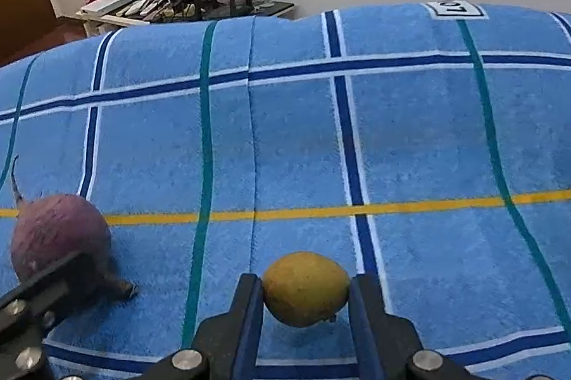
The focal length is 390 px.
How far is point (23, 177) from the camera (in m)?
0.207
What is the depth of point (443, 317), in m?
0.137
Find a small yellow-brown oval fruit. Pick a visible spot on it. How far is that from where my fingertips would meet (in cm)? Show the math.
Where the fingertips would meet: at (306, 293), depth ≈ 12.9 cm
Small yellow-brown oval fruit: at (303, 285), depth ≈ 11.9 cm
Ahead = object depth - fingertip depth = 11.9 - 12.9 = -1.0 cm
Right of the fingertips ≈ -0.1 cm
Down from the fingertips ≈ -0.5 cm
Total distance = sqrt(ahead^2 + right^2 + down^2) = sqrt((-1.0)^2 + (-0.1)^2 + (-0.5)^2) = 1.1 cm
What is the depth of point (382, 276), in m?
0.155
